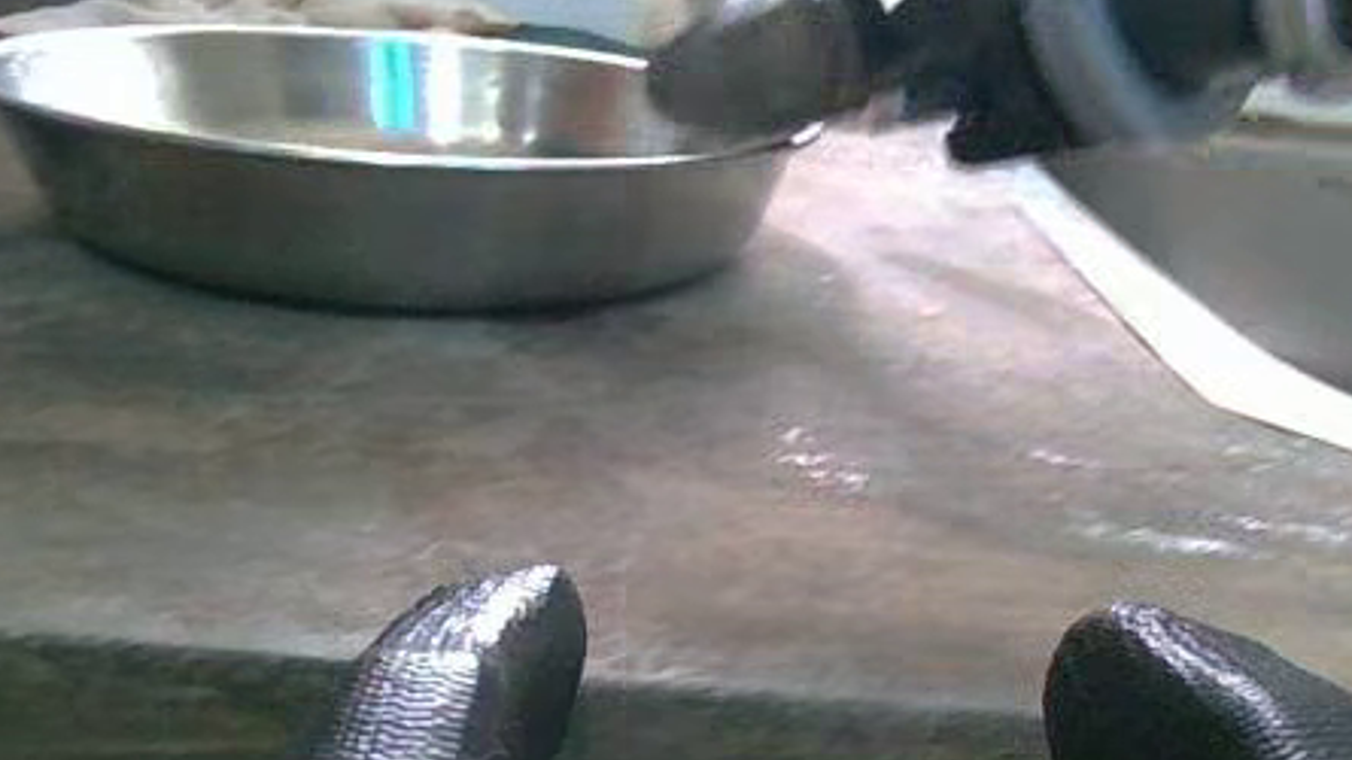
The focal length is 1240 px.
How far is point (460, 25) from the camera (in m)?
0.572
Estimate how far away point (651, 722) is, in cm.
13.5
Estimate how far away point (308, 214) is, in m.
0.210
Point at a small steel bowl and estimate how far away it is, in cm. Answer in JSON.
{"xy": [442, 174], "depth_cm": 20.5}
